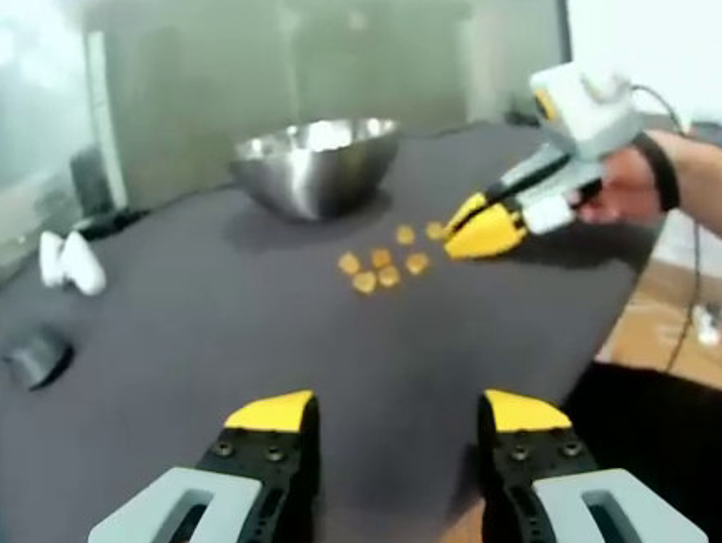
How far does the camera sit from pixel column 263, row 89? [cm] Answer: 68.4 cm.
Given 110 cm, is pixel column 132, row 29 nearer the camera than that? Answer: yes
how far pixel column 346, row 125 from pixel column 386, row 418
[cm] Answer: The distance is about 39.6 cm.
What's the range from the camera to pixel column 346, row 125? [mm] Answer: Its depth is about 450 mm.
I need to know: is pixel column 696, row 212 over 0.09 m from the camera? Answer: yes
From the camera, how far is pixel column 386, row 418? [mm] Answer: It's 158 mm away.
